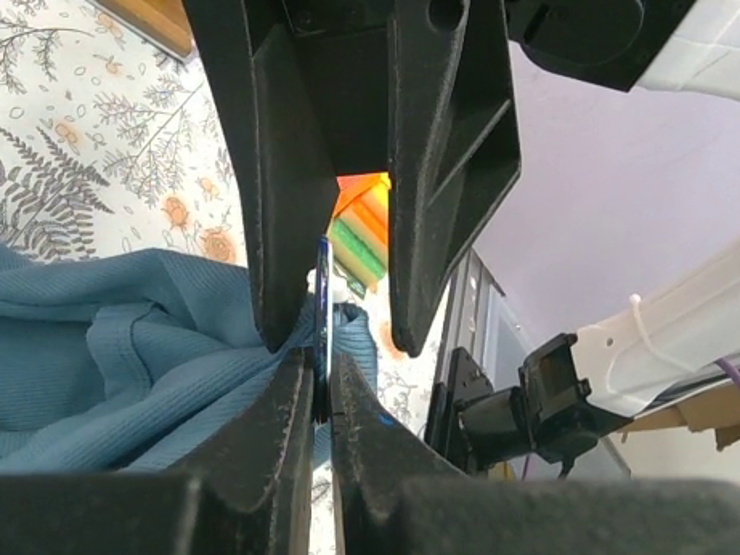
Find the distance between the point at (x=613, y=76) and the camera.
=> 26.7 centimetres
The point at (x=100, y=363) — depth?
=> 25.2 centimetres
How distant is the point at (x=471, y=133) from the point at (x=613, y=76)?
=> 12.7 centimetres
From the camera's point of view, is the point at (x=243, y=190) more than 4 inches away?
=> Yes
